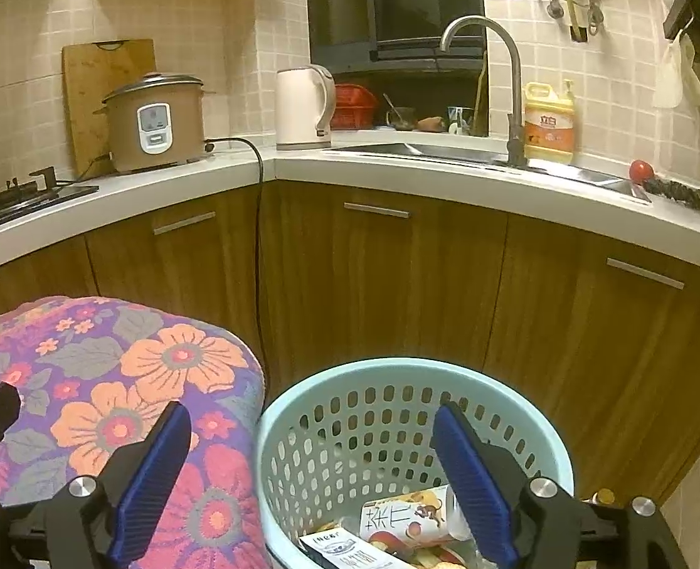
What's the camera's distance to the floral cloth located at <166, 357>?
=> 0.305m
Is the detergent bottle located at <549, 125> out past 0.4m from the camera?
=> yes
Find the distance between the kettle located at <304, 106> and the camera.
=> 0.965m
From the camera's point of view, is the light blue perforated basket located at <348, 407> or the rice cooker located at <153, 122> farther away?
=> the rice cooker
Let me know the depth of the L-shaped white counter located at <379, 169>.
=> 0.687m
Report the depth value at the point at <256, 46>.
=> 1.140m
